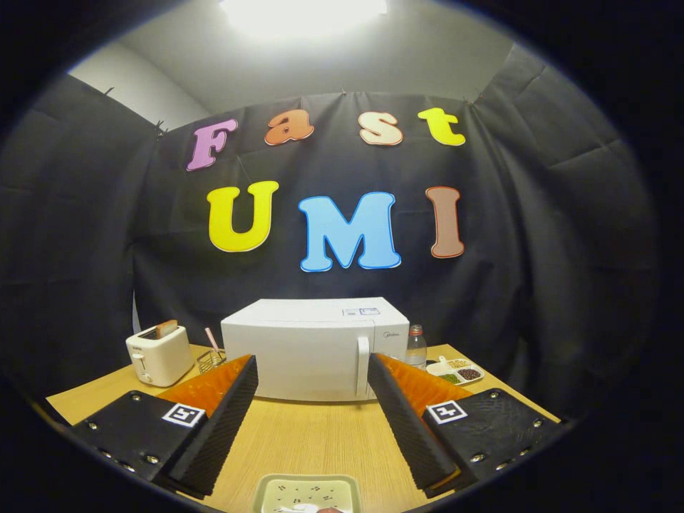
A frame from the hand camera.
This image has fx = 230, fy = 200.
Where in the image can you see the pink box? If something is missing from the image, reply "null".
null
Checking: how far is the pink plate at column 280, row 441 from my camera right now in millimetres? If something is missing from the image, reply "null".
null
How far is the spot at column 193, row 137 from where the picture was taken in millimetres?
896mm.
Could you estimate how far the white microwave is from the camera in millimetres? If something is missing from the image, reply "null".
424mm.
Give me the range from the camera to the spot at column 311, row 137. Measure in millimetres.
855mm.
